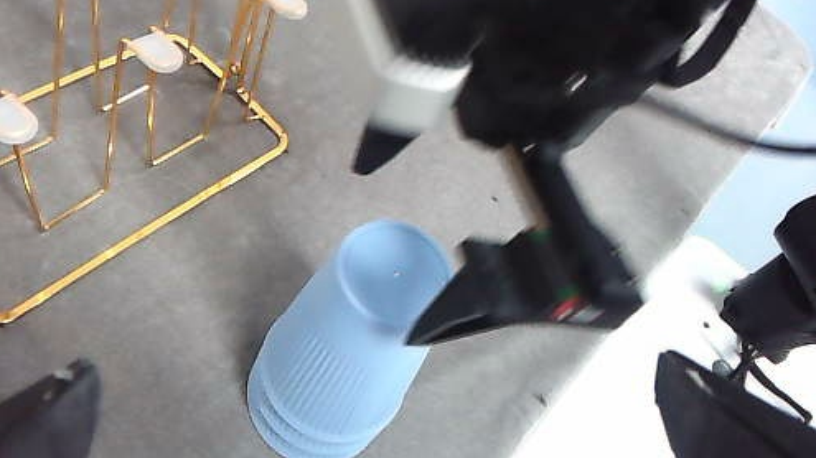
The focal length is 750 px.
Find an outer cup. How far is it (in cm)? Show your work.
Position in the image: (337, 368)
Endpoints: (288, 311), (415, 374)
Apparent size = sqrt((415 - 288)**2 + (374 - 311)**2) = 142 px
Physical size ~ 7.2 cm
Depth = focal length * physical size / apparent size = 750 * 7.2 / 142 = 38.0 cm
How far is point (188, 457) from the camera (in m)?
0.407
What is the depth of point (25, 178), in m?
0.413
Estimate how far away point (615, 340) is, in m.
0.546
